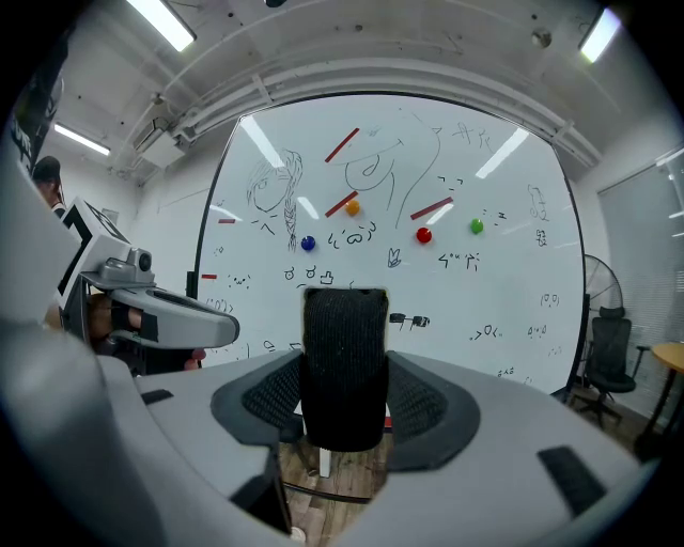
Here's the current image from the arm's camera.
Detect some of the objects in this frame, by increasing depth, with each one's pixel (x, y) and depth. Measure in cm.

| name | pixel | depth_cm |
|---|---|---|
| red ball | [423, 235] | 28.2 |
| blue ball | [308, 244] | 30.7 |
| ceiling light | [262, 138] | 36.4 |

